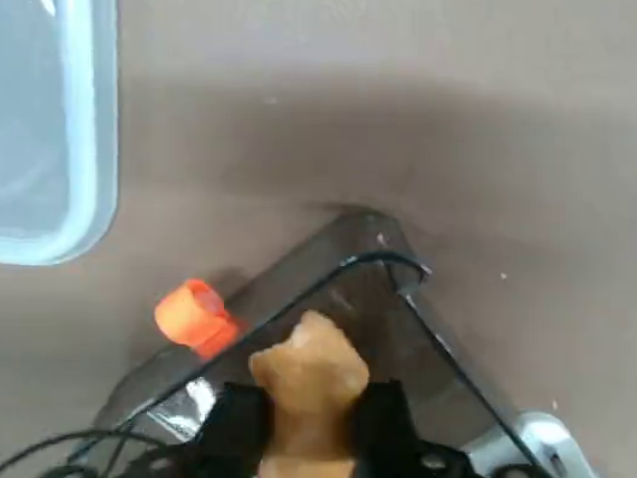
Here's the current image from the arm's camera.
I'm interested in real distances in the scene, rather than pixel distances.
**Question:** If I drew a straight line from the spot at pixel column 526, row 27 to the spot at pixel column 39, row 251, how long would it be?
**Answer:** 167mm

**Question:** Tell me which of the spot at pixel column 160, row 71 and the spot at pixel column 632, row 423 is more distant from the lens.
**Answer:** The spot at pixel column 632, row 423

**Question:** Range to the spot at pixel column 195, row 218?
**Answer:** 155mm

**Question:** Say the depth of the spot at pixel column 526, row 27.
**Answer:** 131mm

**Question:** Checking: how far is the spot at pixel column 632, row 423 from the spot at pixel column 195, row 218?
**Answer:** 198mm

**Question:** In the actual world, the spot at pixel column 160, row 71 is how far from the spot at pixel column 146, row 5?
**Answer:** 17mm

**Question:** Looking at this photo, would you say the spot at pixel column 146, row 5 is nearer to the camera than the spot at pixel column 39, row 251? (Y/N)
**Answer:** Y

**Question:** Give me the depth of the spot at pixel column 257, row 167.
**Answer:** 149mm

